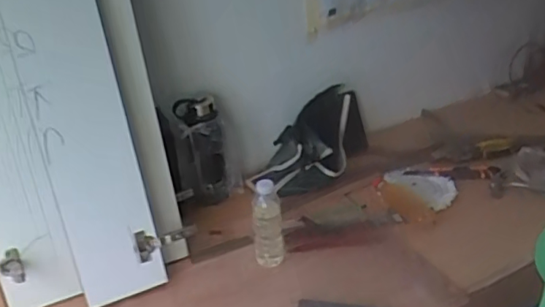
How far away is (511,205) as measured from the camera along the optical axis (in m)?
1.23

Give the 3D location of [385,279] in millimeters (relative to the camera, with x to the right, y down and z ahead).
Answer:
(209, 233, 1025)

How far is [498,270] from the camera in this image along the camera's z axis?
1.06m

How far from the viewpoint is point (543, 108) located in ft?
5.05

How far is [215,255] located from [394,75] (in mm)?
669

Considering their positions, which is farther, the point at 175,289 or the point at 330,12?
the point at 330,12

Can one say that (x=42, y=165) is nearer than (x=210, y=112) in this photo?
Yes

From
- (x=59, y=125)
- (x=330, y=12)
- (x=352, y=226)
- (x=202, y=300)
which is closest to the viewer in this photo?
(x=59, y=125)

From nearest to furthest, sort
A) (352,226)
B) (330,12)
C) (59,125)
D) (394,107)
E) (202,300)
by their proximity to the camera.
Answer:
(59,125) → (202,300) → (352,226) → (330,12) → (394,107)

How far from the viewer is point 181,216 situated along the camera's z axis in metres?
1.21

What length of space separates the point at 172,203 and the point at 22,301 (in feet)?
1.09

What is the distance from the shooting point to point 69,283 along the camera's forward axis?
106.0 centimetres

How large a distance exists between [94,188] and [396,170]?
0.73 metres

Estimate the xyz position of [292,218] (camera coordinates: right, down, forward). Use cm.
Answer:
(4.3, 13.9, 118.7)

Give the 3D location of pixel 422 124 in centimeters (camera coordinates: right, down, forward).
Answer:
(40.6, -7.8, 149.7)

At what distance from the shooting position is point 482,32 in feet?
5.20

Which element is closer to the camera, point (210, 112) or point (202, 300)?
point (202, 300)

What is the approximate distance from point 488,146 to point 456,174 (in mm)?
163

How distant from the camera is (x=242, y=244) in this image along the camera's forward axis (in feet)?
3.86

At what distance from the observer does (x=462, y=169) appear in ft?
4.39

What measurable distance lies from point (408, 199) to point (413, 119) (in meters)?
0.33

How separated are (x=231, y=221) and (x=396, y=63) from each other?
2.019 feet

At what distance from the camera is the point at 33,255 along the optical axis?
39.41 inches
